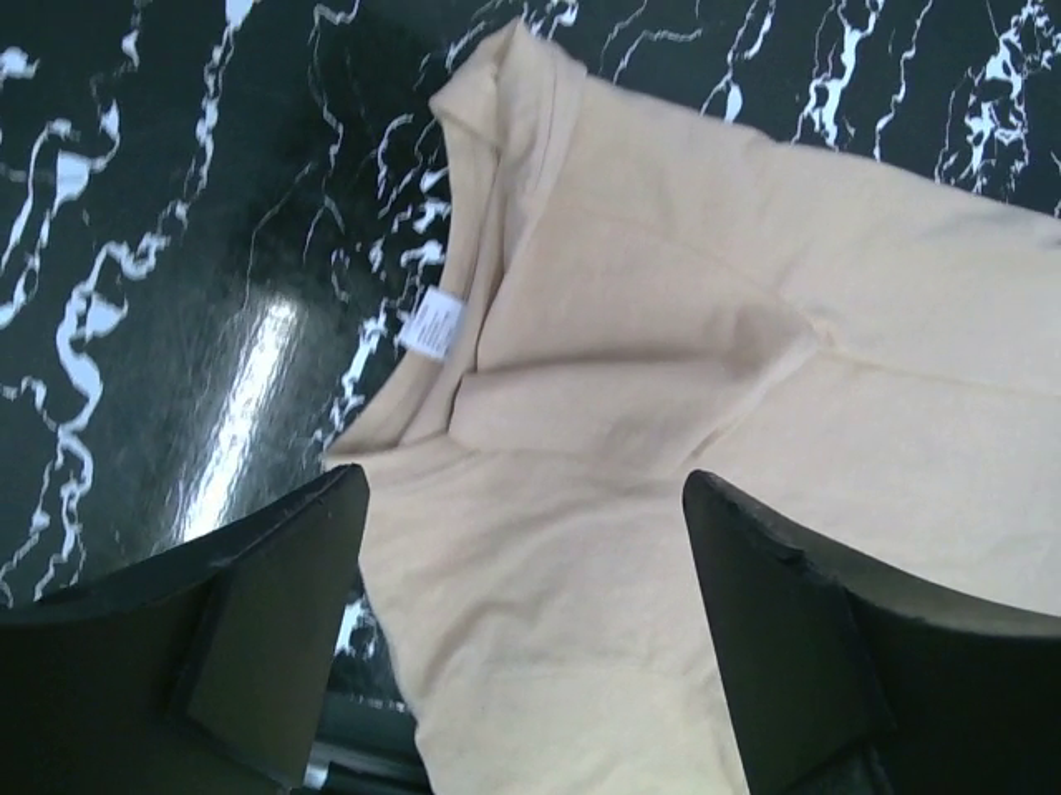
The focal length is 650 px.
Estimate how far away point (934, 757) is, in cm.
6.1
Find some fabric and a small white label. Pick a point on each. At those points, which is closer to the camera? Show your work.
Fabric: pixel (823, 330), depth ≈ 36.8 cm
Small white label: pixel (428, 332), depth ≈ 31.7 cm
Compare the depths: 31.7 < 36.8
Answer: small white label
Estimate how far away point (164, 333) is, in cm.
29.8
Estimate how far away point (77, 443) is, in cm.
29.6
